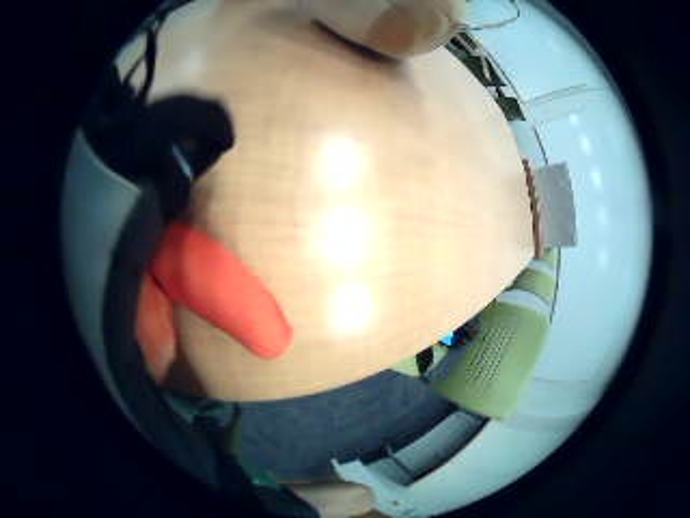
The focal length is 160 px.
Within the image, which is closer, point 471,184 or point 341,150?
point 341,150

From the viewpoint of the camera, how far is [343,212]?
39 mm

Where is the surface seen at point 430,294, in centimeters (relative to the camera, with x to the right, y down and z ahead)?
(3.3, 1.9, 6.2)

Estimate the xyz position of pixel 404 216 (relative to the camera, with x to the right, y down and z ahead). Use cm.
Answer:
(1.6, -1.0, 4.8)

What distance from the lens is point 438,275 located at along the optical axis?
62 mm

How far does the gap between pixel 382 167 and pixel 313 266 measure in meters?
0.033

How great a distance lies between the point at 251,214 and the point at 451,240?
2.81 inches

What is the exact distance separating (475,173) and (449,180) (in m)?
0.031

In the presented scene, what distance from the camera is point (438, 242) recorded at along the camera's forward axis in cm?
5.8

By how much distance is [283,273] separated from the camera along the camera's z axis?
0.118 ft

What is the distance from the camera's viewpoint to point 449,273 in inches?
2.59

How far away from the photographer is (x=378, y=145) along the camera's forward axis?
4.3 centimetres

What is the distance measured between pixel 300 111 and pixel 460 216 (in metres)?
0.071

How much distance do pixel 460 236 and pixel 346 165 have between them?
59 millimetres

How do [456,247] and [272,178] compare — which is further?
[456,247]

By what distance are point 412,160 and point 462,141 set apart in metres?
0.045

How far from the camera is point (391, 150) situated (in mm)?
45

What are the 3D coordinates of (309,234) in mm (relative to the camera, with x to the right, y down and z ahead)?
(-9, -3, 37)

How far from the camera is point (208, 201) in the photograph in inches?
1.05

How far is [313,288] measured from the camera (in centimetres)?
4.0

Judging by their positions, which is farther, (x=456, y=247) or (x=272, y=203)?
(x=456, y=247)
